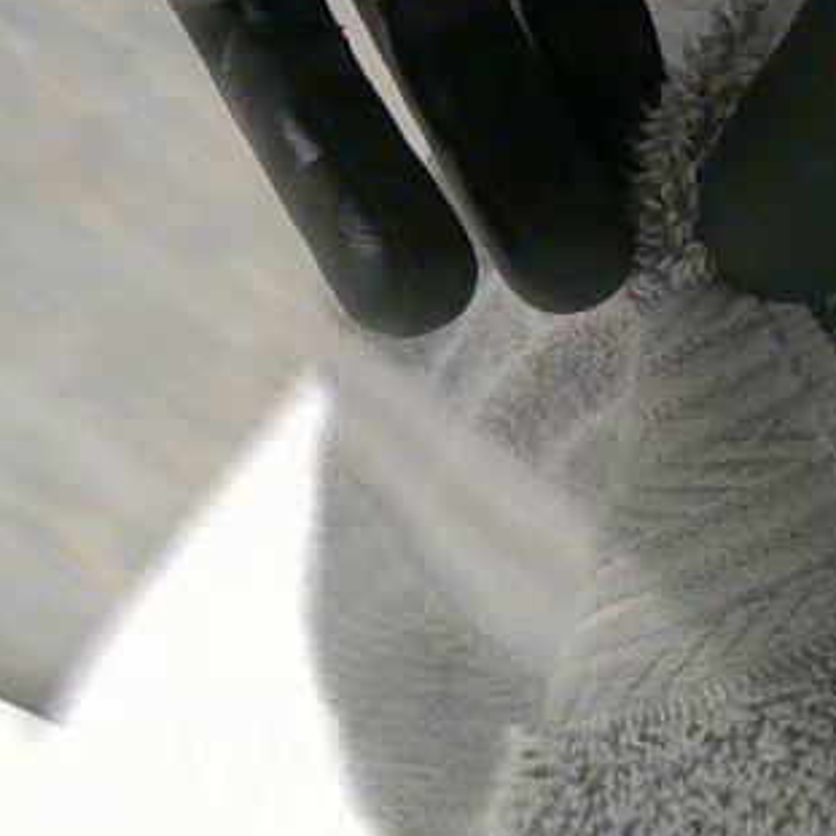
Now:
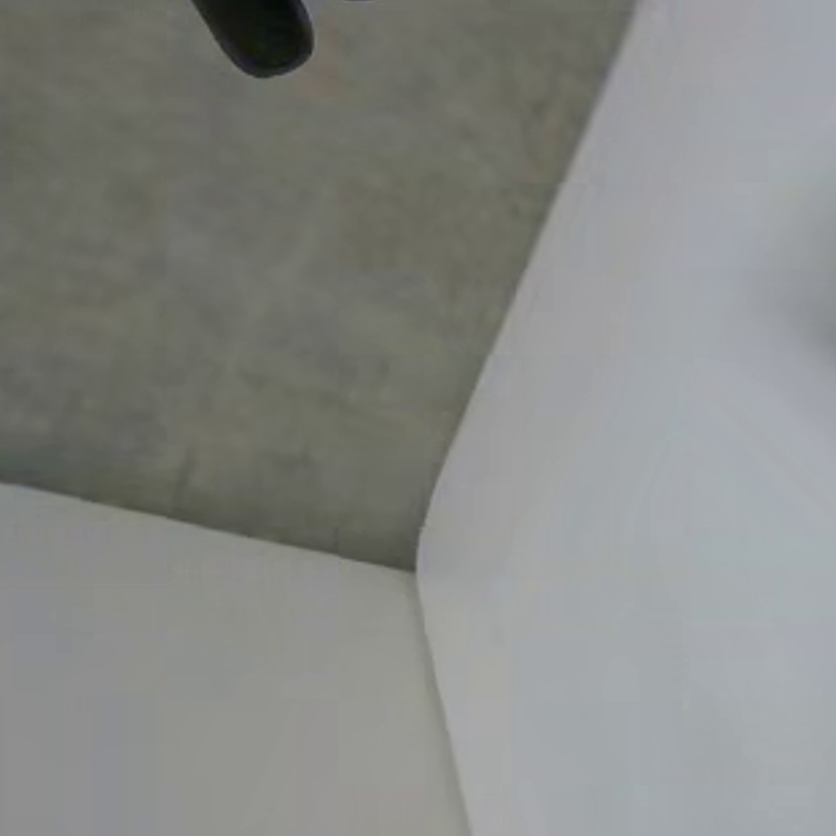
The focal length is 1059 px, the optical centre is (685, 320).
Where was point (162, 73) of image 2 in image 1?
out of view
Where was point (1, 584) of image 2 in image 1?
out of view
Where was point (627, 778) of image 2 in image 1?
out of view
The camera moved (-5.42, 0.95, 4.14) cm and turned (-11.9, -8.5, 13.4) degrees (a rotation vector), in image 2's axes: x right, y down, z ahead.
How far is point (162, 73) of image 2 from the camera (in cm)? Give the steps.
Same point in image 1: out of view, so can't triangulate
Depth ≈ 52.6 cm
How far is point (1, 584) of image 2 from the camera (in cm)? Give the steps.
Same point in image 1: out of view, so can't triangulate
Depth ≈ 48.0 cm
